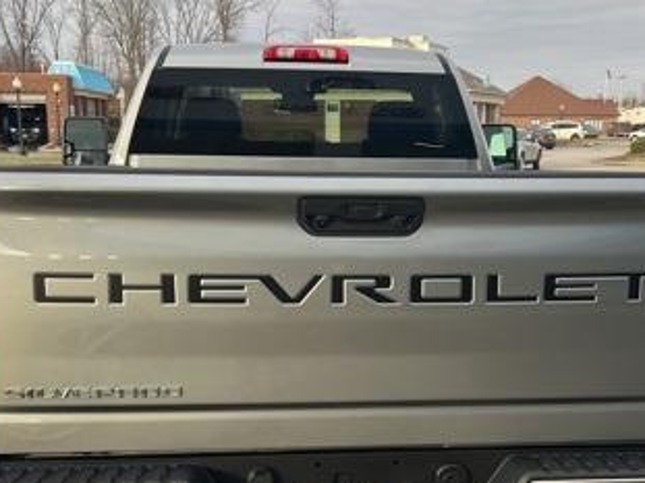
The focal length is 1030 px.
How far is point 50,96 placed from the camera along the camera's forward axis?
5182 cm

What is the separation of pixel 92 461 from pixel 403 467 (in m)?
0.83

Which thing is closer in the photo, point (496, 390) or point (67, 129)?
point (496, 390)

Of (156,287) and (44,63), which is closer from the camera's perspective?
(156,287)

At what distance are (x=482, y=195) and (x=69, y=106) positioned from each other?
5100cm

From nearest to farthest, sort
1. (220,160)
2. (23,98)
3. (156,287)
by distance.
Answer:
(156,287)
(220,160)
(23,98)

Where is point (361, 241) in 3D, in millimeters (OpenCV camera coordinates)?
(102, 1, 2673)

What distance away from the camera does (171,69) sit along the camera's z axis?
16.3 feet

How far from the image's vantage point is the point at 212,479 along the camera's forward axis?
107 inches

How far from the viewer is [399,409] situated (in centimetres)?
273

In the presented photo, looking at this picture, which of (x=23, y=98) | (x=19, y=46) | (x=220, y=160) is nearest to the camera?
(x=220, y=160)

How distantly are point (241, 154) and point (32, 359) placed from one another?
7.60ft

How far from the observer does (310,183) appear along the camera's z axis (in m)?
2.65

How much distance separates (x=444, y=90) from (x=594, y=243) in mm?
2598

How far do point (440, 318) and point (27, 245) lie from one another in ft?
3.46

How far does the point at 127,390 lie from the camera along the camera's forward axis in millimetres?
2630

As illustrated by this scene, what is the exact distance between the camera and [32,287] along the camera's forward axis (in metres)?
2.59

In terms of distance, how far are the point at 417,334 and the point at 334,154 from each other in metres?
2.26

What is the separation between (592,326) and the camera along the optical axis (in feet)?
8.99

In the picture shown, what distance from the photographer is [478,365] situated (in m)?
2.73

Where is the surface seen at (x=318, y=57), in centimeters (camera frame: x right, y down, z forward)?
(-2, -87, 498)

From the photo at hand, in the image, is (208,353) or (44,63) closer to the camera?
(208,353)

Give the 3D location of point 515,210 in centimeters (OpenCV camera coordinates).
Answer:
(51, -8, 270)
